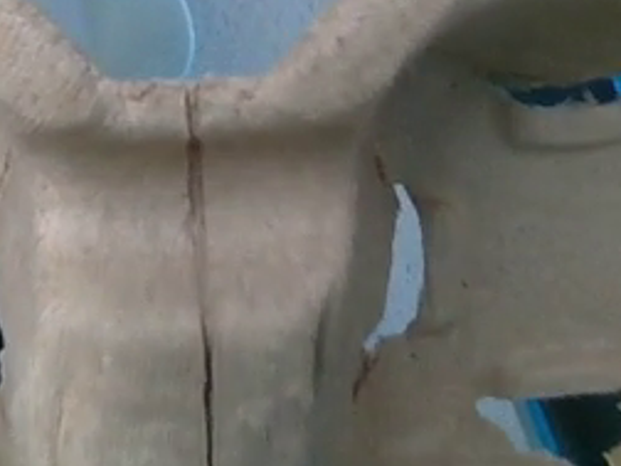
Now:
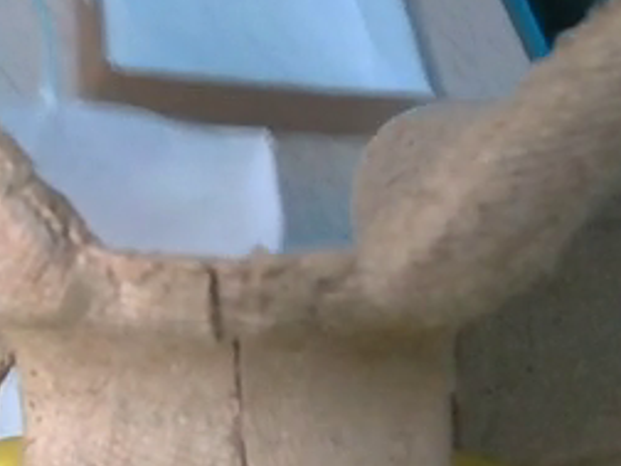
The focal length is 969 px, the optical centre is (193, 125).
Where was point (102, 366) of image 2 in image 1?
moved
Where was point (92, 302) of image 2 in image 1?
moved
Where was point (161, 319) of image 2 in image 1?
moved
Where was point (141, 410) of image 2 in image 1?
moved
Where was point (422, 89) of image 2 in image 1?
out of view
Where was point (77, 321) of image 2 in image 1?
moved
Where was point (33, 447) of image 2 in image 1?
moved
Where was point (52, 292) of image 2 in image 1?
moved
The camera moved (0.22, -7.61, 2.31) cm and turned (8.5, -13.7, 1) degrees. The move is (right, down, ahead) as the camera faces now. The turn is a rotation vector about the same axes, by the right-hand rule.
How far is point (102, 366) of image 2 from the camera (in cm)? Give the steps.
Same point in image 1: it moved, so can't triangulate
Estimated depth ≈ 6.3 cm
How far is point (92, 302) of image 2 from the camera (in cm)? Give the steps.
Same point in image 1: it moved, so can't triangulate
Estimated depth ≈ 6.0 cm
